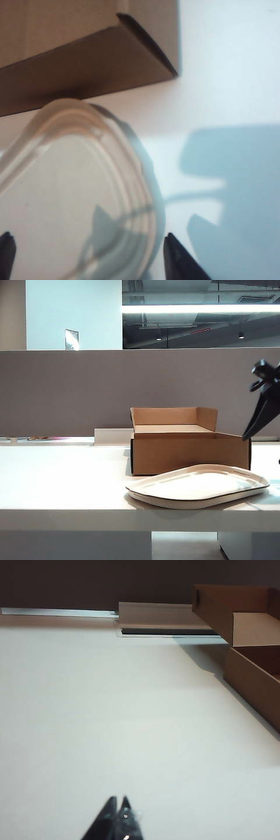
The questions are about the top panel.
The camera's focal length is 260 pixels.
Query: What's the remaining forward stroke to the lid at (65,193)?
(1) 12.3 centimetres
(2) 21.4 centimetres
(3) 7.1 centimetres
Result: 3
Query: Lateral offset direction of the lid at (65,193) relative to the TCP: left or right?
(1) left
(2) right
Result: 1
